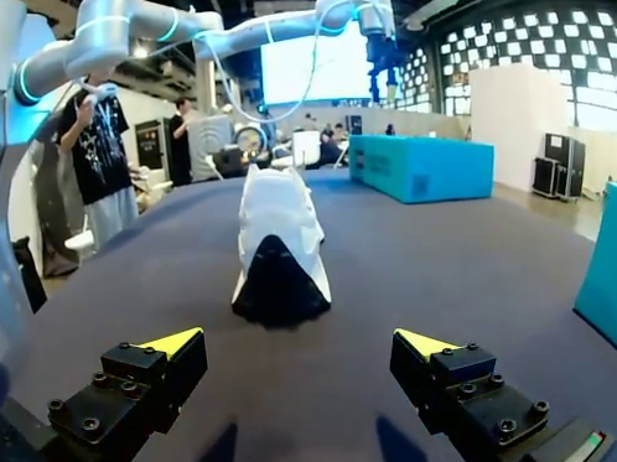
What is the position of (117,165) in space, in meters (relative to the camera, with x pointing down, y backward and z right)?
(-0.381, -1.147, -1.070)

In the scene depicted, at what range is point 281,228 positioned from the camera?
0.193m

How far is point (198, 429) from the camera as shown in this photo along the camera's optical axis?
0.115 metres

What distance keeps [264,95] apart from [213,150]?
55.94 inches

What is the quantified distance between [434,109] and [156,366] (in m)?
6.598

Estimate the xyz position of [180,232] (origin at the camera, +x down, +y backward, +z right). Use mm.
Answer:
(1, -449, -240)

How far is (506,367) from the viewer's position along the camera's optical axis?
135 mm

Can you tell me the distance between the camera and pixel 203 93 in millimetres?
4097

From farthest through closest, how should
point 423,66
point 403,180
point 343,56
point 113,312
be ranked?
1. point 423,66
2. point 343,56
3. point 403,180
4. point 113,312

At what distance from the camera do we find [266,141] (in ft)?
10.702

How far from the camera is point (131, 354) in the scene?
0.219 ft

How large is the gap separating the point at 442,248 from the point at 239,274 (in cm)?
27.2

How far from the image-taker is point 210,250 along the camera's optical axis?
364mm

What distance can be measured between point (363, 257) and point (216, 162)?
9.034ft

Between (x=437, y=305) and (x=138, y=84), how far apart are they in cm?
617.4

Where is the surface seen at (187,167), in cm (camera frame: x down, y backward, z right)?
(-91.1, -335.6, -170.7)

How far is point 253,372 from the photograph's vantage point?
165mm

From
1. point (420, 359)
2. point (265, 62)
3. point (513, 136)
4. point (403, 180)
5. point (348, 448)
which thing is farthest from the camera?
point (513, 136)

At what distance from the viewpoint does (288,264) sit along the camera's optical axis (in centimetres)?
19.5

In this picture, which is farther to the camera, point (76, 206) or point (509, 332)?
point (76, 206)

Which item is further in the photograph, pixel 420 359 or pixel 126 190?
pixel 126 190

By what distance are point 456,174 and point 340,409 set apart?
0.574m
